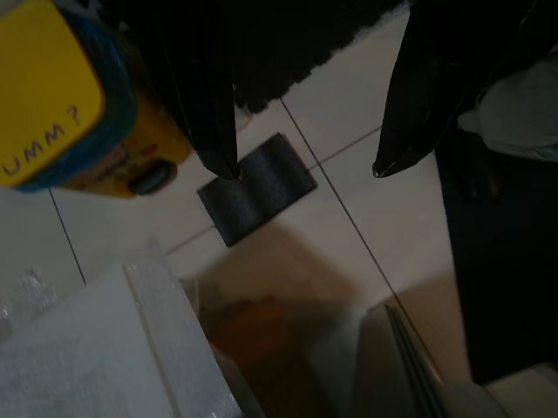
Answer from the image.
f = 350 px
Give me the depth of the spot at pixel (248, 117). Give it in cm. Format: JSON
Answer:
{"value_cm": 74.7}
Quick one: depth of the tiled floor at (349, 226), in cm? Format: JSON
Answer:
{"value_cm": 71.8}
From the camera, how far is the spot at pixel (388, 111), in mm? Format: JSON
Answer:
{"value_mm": 102}
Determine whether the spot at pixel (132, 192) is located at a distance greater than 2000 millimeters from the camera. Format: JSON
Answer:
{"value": false}
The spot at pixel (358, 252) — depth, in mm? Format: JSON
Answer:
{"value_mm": 716}
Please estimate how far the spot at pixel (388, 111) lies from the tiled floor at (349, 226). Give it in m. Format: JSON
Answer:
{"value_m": 0.630}
